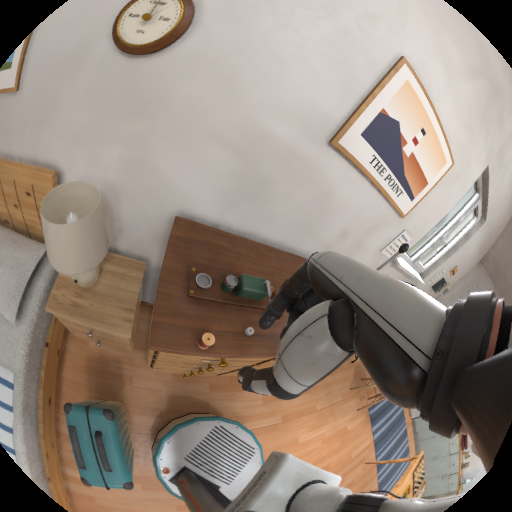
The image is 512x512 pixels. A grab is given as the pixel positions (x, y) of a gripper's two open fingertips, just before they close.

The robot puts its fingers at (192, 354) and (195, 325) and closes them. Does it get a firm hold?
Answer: No

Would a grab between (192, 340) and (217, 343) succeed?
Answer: Yes

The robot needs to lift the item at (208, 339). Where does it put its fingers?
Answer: [[197, 333], [211, 350]]

